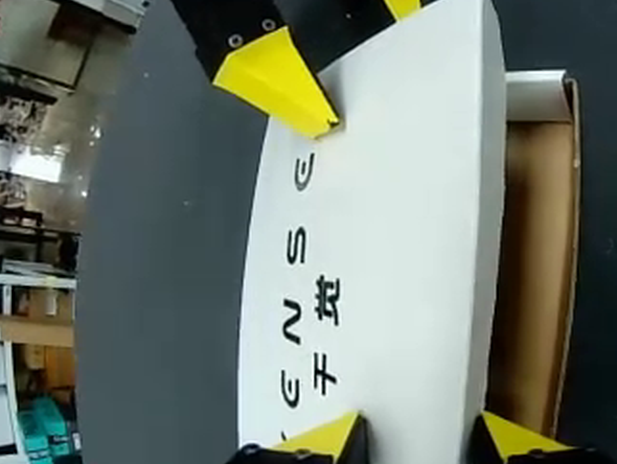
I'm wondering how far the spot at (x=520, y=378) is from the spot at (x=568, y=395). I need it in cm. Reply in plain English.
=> From the spot at (x=568, y=395) to the spot at (x=520, y=378) it is 2.2 cm.
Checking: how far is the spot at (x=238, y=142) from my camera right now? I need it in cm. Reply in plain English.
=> Along the camera's viewing axis, the spot at (x=238, y=142) is 28.4 cm out.
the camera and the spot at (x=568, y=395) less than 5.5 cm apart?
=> no
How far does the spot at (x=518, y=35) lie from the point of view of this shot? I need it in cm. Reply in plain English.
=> The camera is separated from the spot at (x=518, y=35) by 16.1 cm.
